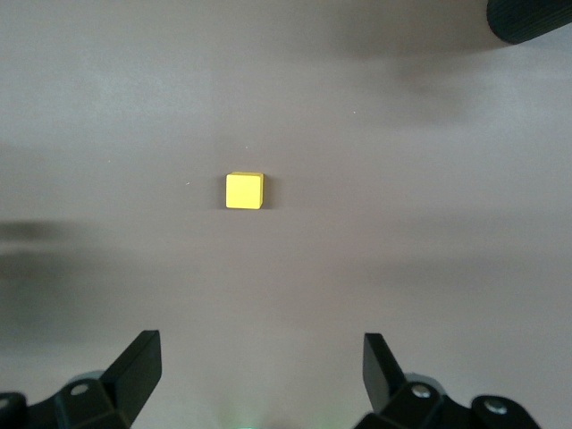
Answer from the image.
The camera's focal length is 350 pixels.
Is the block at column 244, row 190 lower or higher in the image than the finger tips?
higher

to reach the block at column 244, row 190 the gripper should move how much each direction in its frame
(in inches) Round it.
left: 2; up: 2; forward: 14

